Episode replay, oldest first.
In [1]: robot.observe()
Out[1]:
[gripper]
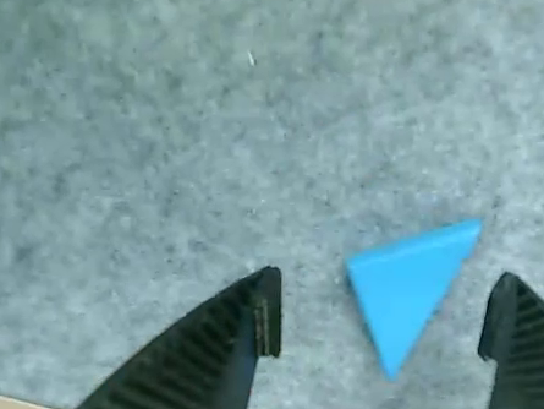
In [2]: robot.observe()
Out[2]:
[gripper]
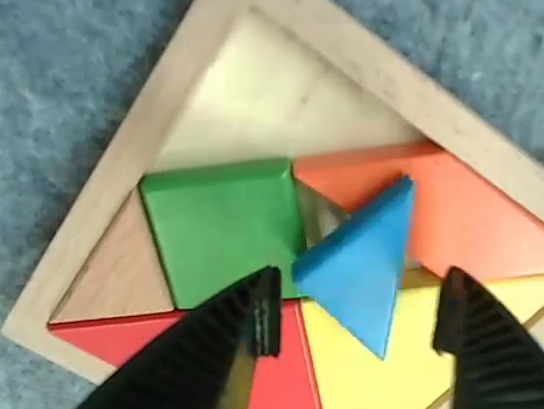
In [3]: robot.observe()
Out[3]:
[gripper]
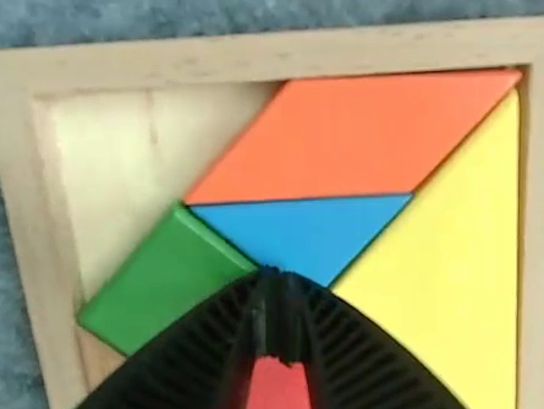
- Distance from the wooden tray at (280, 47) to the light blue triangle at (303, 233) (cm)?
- Approx. 4.0 cm.
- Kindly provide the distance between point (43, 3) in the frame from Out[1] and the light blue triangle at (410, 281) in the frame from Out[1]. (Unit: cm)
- Approx. 11.7 cm.
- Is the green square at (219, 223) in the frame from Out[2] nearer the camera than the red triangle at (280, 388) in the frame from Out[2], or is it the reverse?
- The green square.
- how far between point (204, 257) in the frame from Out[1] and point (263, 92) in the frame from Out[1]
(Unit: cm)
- Approx. 4.7 cm.
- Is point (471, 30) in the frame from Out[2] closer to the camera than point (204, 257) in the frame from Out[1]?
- Yes.
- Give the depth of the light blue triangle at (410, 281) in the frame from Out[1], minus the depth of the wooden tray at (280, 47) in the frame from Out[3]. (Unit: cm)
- 2.8 cm.
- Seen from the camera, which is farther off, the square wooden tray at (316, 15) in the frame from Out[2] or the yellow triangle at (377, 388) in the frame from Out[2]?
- The yellow triangle.
